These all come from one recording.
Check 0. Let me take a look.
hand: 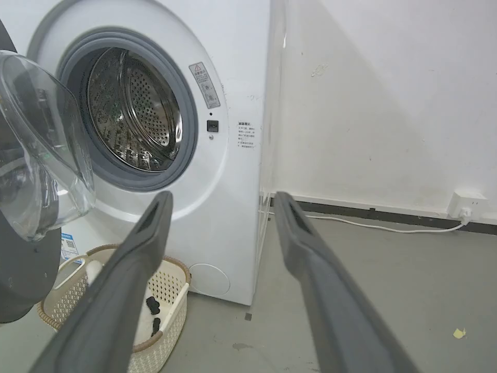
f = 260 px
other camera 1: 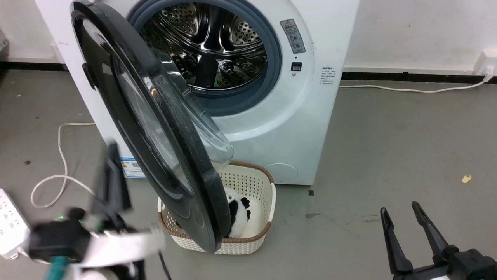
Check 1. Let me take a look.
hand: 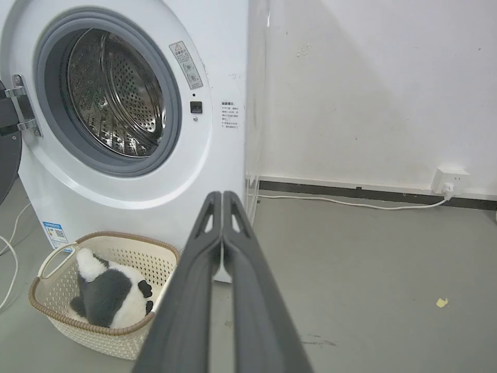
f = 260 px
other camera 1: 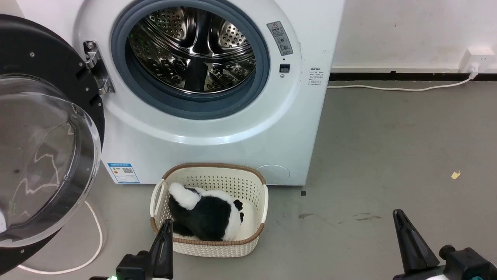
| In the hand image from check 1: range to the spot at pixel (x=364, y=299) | 27.1 inches |
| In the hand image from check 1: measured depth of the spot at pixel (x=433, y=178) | 39.7 inches |
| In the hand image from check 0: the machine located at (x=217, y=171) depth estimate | 20.0 inches |
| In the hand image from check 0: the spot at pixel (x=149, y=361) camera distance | 17.9 inches |
